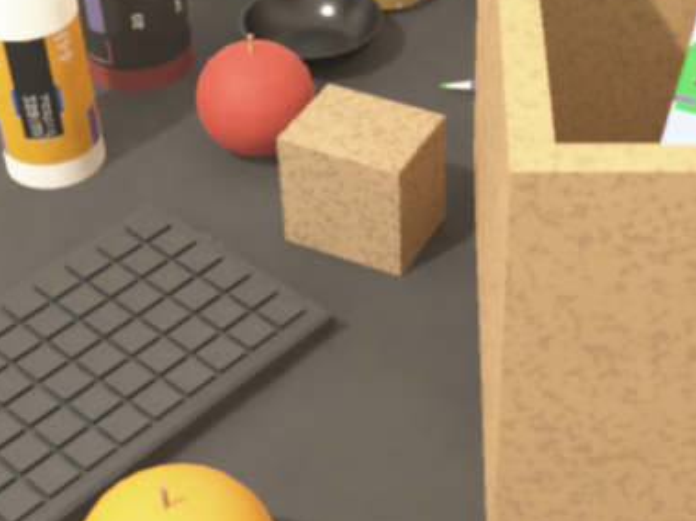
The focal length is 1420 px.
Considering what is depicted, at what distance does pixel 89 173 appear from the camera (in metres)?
0.779

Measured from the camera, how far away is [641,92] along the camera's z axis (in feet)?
2.391

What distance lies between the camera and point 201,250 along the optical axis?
70.3 centimetres

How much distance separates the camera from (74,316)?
0.674 m

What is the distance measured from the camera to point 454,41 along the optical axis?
87.0cm

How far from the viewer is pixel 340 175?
68.4 centimetres

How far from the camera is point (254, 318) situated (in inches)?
26.15

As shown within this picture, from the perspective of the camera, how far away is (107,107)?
829mm

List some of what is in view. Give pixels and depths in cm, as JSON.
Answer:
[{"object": "bowl", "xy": [314, 21], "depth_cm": 88.2}, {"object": "box", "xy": [362, 178], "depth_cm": 67.8}]
